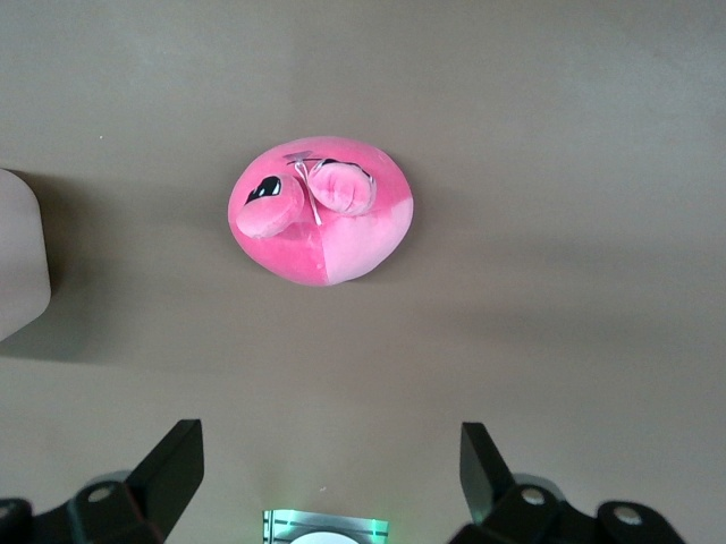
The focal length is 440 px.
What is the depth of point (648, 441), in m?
0.607
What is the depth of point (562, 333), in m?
0.563
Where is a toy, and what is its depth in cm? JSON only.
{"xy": [321, 206], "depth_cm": 37.4}
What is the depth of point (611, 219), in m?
0.516
